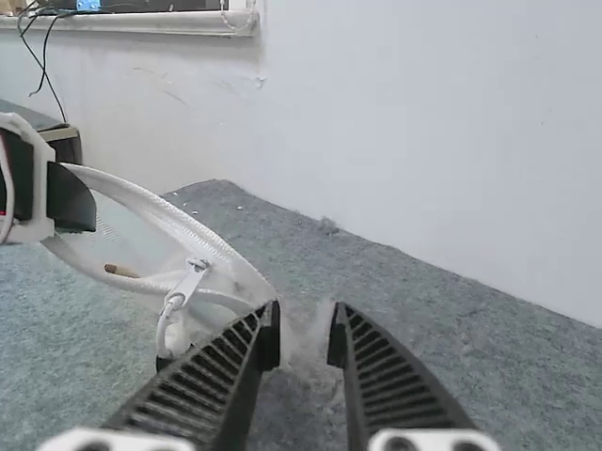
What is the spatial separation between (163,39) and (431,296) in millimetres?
588

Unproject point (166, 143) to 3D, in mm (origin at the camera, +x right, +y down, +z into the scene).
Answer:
(-276, -157, 808)

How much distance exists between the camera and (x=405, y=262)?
50.5cm

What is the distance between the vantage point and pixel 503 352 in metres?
0.375

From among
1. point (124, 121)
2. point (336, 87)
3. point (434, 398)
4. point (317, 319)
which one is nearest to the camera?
point (434, 398)

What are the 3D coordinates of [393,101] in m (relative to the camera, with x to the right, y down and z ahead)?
(0.090, -0.135, 0.463)

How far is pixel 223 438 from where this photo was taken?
81 mm

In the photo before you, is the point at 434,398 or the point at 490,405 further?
the point at 490,405

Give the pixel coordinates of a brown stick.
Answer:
(120, 271)

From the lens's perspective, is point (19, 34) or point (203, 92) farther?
point (19, 34)

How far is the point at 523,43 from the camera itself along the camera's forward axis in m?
0.365

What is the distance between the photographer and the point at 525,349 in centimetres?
38.0

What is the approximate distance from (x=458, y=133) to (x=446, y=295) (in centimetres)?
16.8

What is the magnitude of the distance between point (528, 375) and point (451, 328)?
0.242ft

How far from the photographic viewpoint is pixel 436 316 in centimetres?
41.8

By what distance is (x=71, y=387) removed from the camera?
326 millimetres

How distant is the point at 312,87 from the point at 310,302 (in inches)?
10.55

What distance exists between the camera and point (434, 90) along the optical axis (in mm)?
430
